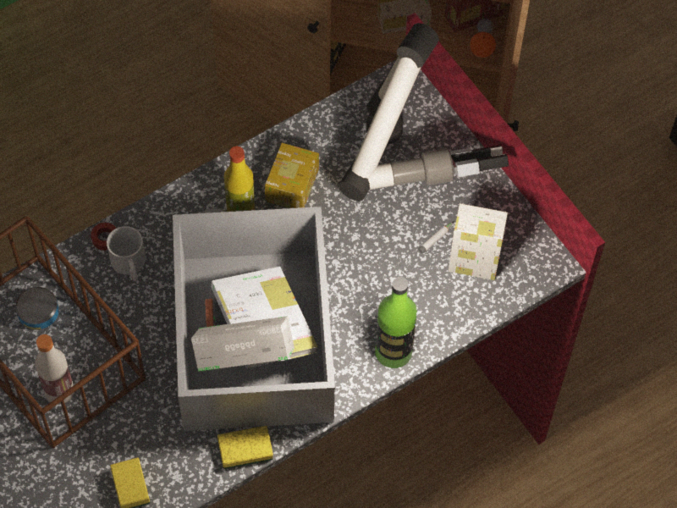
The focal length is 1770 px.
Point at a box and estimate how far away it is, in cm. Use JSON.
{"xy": [243, 343], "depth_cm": 341.8}
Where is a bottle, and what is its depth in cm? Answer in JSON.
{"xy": [396, 326], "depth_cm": 343.2}
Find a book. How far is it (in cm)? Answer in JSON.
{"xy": [264, 304], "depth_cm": 354.4}
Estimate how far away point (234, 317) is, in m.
3.512
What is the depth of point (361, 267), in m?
3.708
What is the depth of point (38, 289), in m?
3.634
